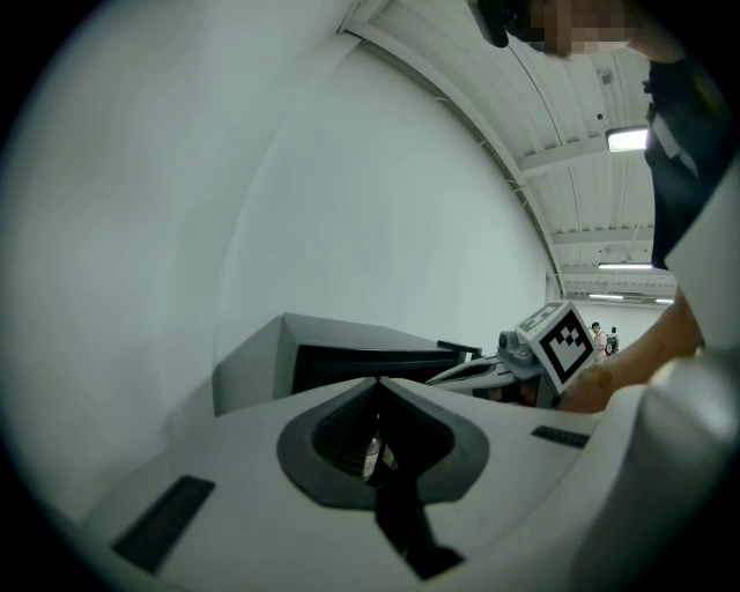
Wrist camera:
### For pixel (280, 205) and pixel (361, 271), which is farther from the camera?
pixel (361, 271)

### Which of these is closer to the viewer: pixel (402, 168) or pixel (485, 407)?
pixel (485, 407)

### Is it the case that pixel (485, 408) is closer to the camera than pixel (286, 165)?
yes

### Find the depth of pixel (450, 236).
878 mm

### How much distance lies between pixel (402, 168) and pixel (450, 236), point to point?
428 mm

